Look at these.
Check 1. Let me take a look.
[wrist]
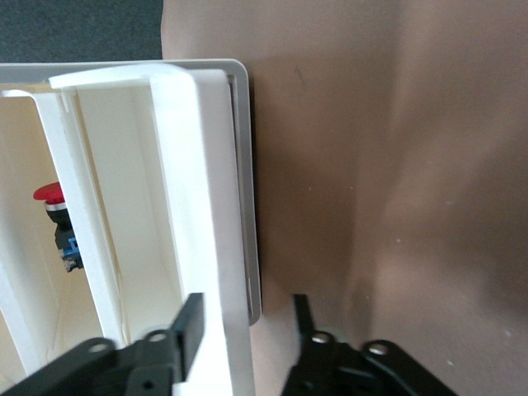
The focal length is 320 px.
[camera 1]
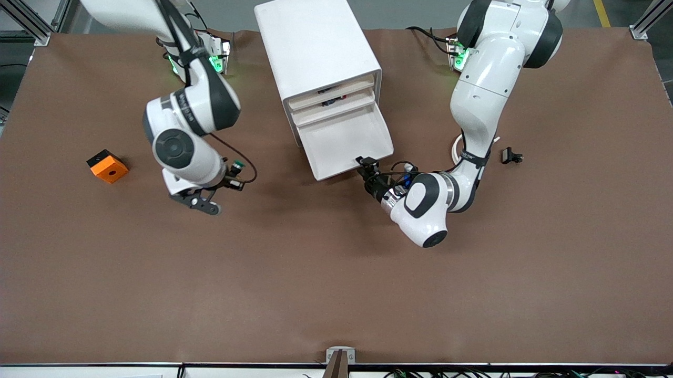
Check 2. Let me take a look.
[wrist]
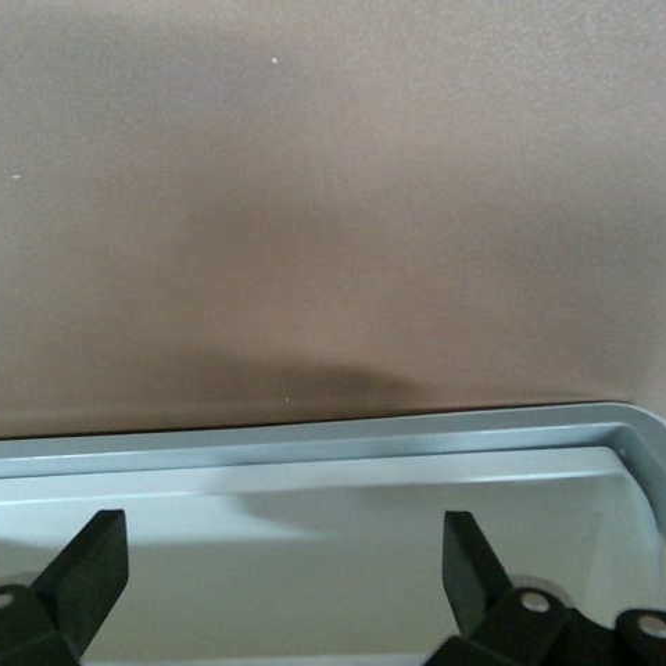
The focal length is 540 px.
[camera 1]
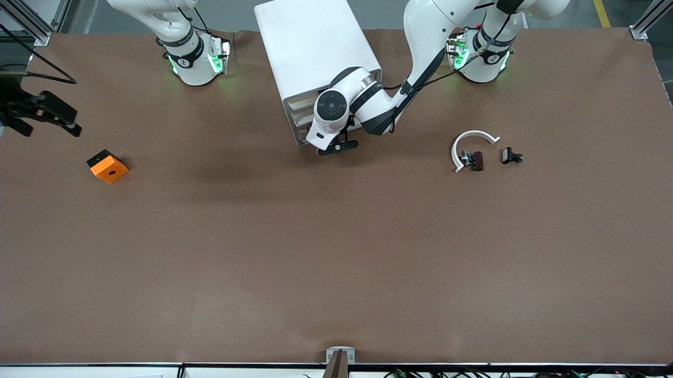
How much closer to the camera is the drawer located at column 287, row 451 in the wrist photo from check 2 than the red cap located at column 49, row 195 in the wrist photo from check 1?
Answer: 92 millimetres
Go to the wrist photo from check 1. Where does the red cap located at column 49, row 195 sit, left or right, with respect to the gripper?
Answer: left
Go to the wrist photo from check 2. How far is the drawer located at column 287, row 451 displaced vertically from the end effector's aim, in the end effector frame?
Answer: up 24 millimetres
